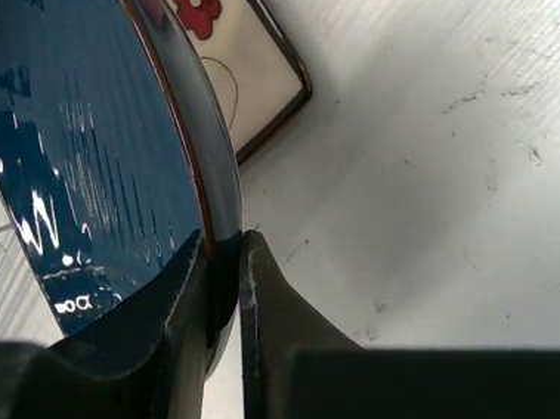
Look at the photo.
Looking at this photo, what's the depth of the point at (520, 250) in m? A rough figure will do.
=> 0.25 m
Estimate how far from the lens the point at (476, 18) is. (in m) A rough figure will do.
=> 0.24 m
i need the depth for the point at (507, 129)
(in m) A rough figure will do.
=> 0.24 m
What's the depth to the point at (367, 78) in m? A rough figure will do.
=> 0.27 m
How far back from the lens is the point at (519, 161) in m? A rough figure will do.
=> 0.24 m
